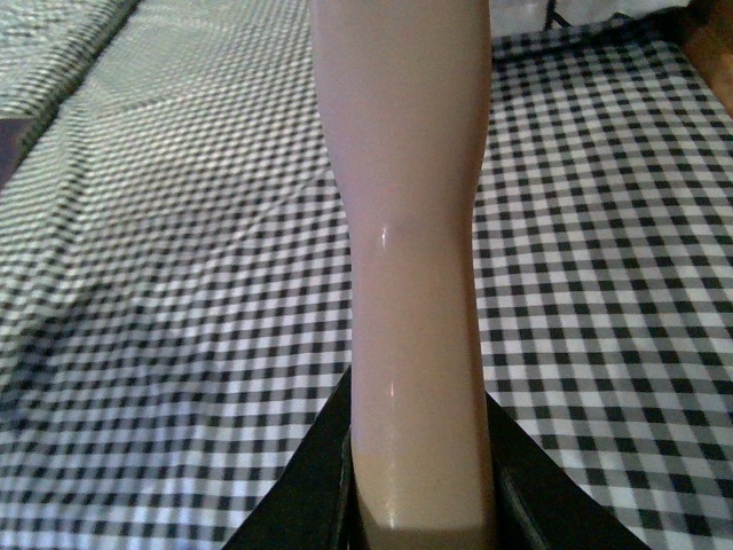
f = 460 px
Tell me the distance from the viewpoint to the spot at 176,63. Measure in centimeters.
84.8 cm
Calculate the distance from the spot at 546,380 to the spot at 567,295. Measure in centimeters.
7.0 cm
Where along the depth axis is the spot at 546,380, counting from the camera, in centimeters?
30.4 cm
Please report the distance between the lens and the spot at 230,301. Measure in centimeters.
44.5 cm
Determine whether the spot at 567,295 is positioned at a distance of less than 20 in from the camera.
Yes
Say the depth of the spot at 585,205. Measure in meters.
0.378 m
